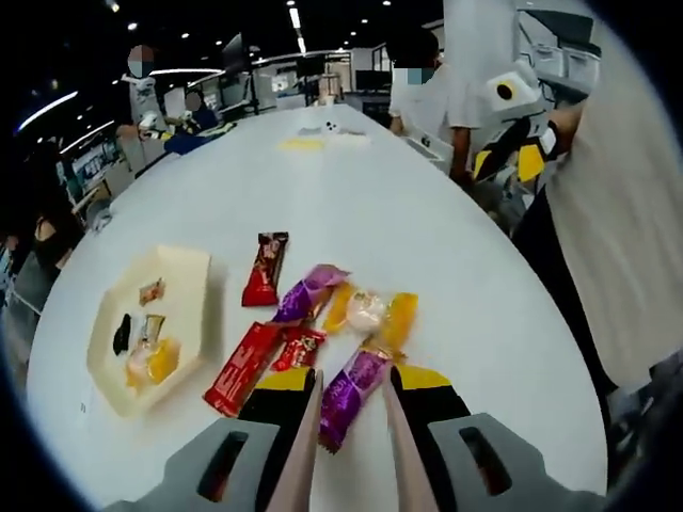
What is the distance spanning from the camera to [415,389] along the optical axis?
3.00 inches

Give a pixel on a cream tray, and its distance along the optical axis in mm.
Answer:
[187, 277], 216 mm

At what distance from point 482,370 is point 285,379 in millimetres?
152

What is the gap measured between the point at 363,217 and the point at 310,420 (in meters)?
0.258

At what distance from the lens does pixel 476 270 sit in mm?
221

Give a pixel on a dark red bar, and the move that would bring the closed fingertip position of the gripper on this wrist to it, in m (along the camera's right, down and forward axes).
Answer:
(266, 269), offset (-0.079, -0.044, 0.091)

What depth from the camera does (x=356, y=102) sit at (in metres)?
2.524

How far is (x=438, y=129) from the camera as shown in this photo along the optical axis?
0.747 m

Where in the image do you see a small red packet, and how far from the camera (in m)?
(300, 349), 0.158 m

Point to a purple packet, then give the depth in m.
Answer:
(350,392), 0.131 m

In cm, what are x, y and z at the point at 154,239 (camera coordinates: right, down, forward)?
(-34.5, -4.1, 29.2)

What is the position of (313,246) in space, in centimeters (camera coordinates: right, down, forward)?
(-3.9, -1.8, 25.5)

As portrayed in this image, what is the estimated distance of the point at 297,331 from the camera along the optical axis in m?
0.167

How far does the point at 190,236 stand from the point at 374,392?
32.7 centimetres

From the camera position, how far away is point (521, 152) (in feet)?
0.533

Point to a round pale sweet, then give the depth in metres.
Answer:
(365, 310), 0.174 metres

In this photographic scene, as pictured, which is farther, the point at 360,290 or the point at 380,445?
the point at 360,290

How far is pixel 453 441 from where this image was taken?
4.5cm

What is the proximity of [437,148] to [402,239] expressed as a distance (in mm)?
697

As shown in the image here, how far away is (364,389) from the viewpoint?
0.133 meters

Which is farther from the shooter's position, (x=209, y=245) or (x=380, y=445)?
(x=209, y=245)

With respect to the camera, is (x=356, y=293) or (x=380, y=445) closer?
(x=380, y=445)

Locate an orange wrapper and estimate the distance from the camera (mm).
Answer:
(396, 320), 168 mm
